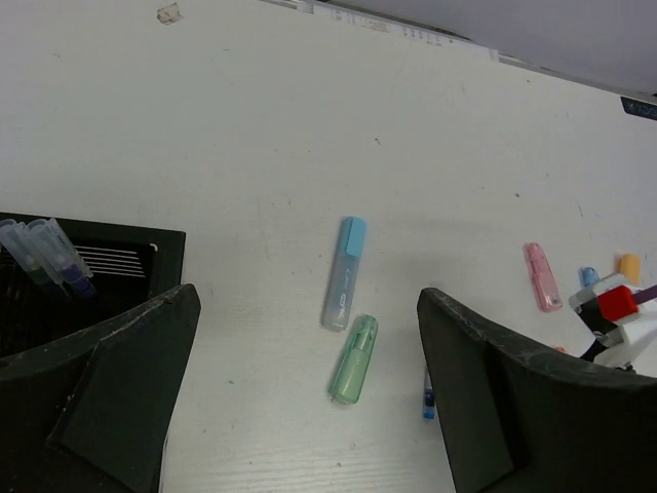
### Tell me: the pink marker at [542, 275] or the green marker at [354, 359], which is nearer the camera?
It looks like the green marker is nearer.

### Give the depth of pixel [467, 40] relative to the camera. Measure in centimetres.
That's 60.1 cm.

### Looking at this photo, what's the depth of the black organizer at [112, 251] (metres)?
Roughly 0.239 m.

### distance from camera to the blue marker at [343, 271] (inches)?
Looks like 15.7 in.

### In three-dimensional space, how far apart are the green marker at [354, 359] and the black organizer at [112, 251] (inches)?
They're about 9.2 in apart.

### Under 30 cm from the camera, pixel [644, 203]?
Nope

